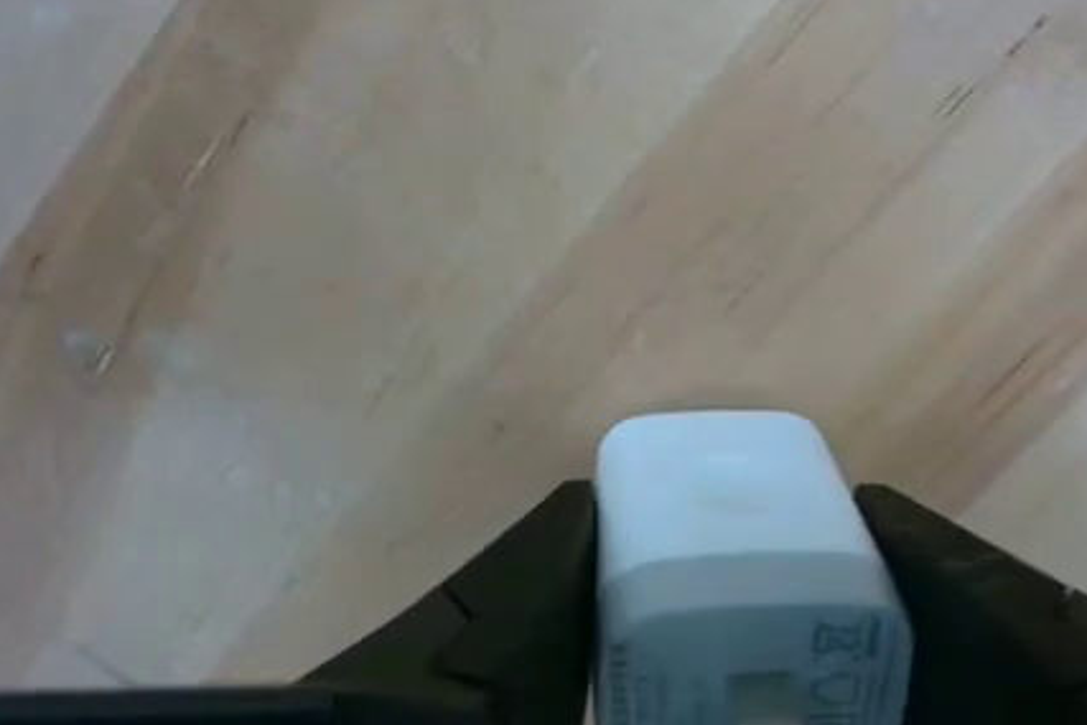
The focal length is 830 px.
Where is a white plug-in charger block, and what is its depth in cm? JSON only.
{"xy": [744, 588], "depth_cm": 7.9}
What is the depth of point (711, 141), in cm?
9.5
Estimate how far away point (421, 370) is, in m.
0.10
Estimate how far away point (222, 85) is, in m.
0.08
